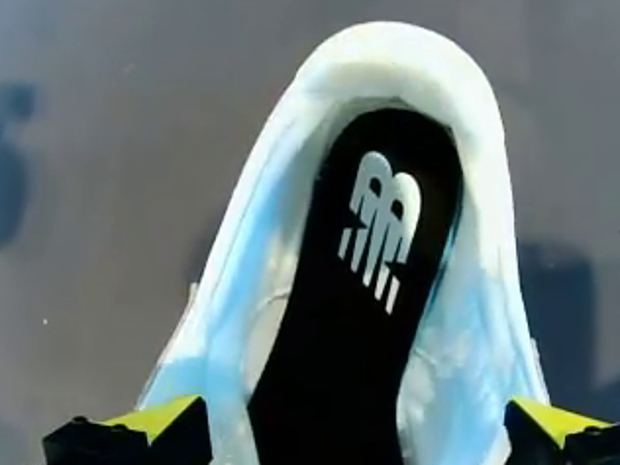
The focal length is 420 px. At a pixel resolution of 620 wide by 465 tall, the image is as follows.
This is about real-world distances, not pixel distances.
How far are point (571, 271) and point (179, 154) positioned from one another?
8.72 inches

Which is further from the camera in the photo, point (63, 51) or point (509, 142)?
point (63, 51)

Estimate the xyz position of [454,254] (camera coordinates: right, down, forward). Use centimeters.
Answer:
(5.2, 0.8, 14.4)

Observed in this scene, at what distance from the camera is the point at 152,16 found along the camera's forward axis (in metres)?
0.222

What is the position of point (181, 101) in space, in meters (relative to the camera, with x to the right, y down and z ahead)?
(-0.073, -0.073, 0.217)

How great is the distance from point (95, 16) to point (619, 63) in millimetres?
340

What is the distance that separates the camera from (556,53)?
192 millimetres

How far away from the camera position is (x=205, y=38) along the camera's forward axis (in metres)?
0.217

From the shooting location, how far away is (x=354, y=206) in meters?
0.160

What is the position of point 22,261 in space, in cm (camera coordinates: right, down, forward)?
(-19.5, 1.7, 23.0)

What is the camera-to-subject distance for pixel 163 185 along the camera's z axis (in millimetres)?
217

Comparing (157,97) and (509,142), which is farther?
(157,97)

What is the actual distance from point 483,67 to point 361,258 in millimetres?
128

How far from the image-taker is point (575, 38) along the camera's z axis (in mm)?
190

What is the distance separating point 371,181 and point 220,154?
9.3cm

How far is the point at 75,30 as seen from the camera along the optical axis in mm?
230

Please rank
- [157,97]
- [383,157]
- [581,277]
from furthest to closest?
[157,97]
[581,277]
[383,157]

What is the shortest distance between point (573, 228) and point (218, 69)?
8.37 inches

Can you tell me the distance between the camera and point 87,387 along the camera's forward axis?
222 millimetres

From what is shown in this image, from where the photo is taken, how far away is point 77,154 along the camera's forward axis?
22.6cm

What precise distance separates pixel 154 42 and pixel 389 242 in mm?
185

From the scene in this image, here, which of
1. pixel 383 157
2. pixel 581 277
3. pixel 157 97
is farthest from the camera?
pixel 157 97

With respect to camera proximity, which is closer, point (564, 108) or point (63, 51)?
point (564, 108)
